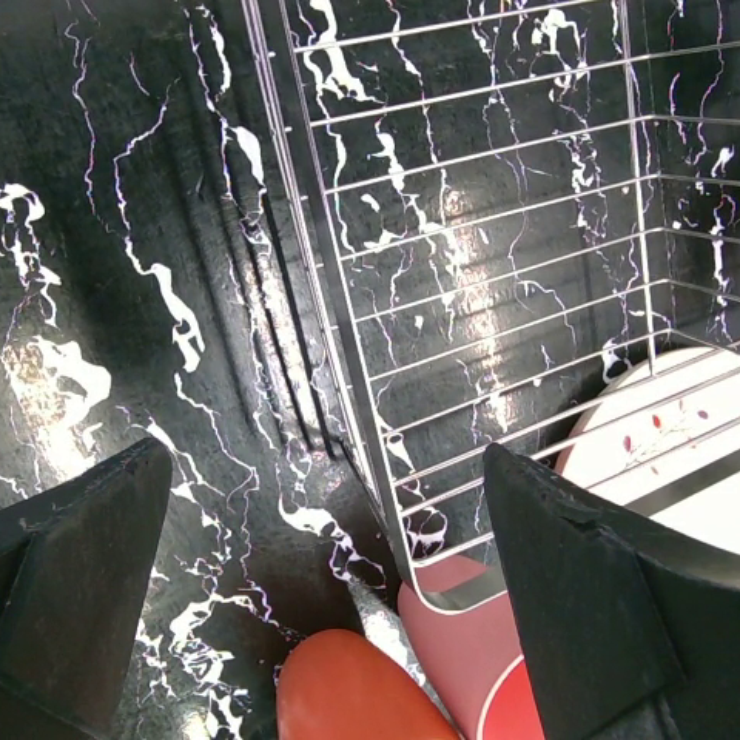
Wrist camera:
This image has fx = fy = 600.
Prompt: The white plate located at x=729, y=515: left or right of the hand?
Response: Right

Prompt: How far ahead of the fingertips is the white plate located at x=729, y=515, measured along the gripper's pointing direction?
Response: Roughly 122 mm

